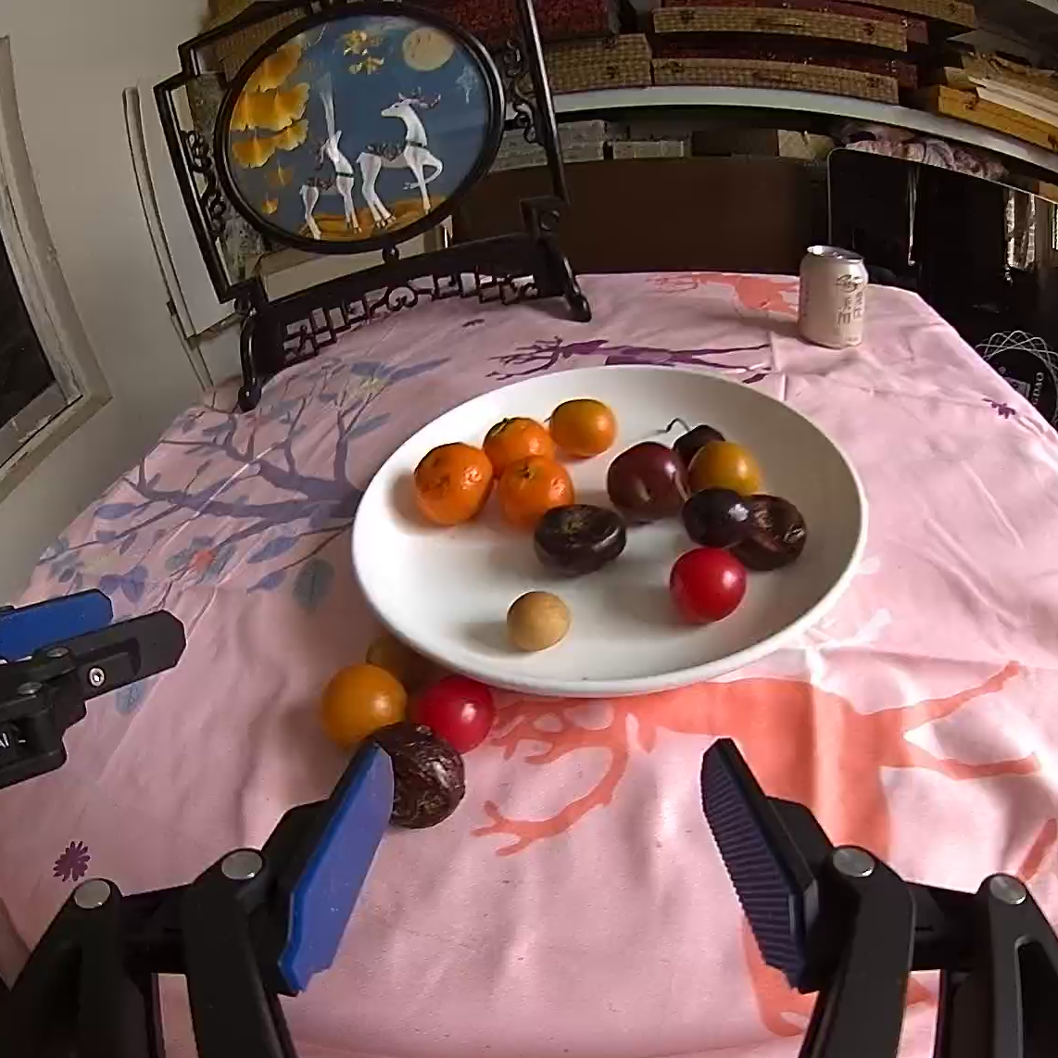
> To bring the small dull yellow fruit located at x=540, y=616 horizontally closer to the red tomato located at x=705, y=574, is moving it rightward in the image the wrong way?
no
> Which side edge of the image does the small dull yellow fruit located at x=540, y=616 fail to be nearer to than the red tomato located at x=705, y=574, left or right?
right
